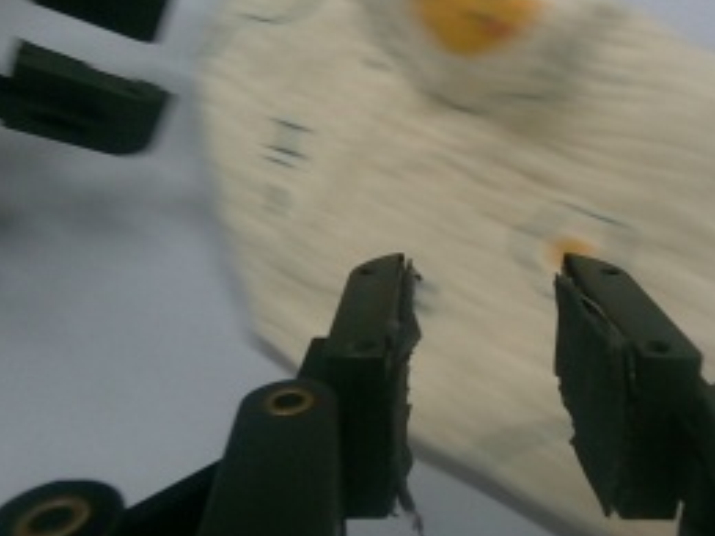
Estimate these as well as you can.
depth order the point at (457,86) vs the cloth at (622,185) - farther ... the point at (457,86)
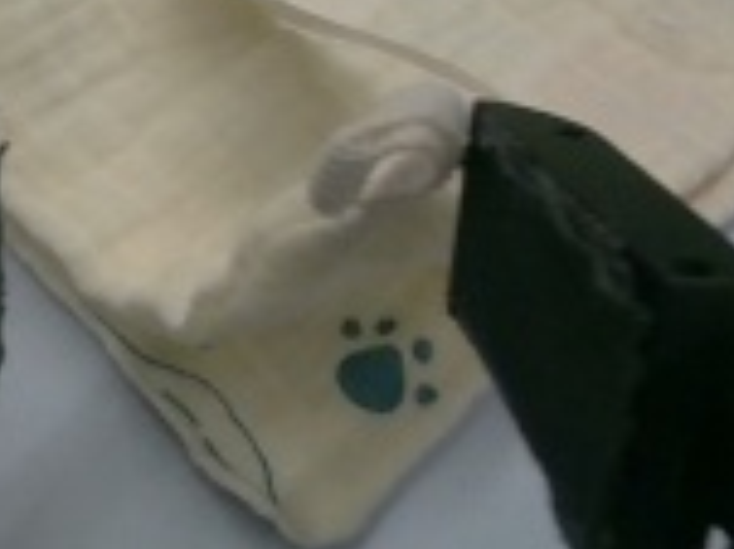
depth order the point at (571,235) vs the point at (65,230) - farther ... the point at (65,230)
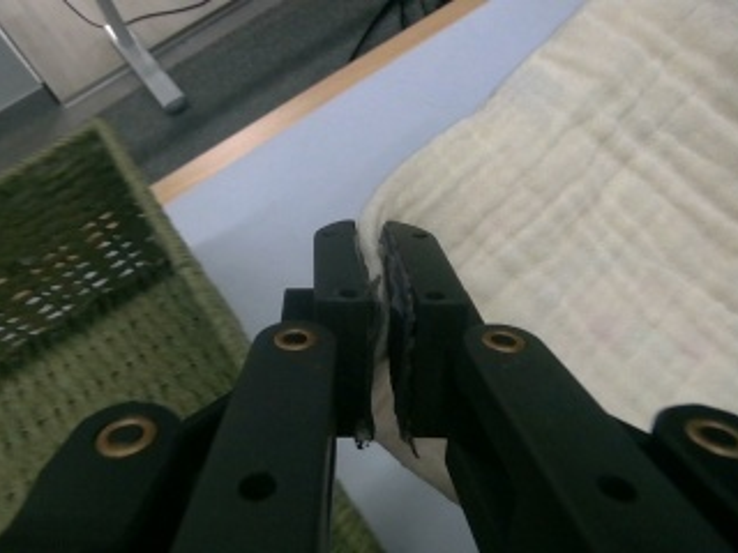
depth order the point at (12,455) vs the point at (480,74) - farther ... the point at (480,74)
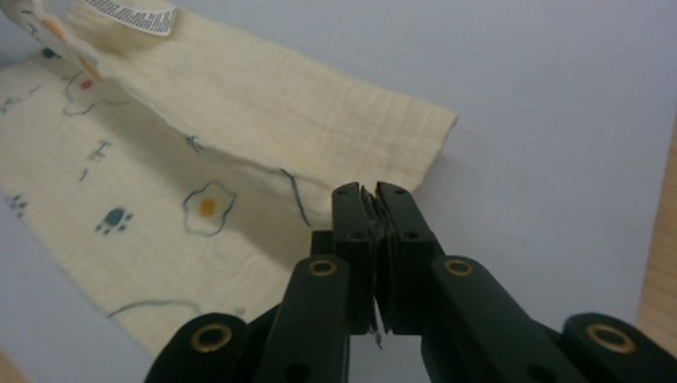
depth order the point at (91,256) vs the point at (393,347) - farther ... the point at (91,256)
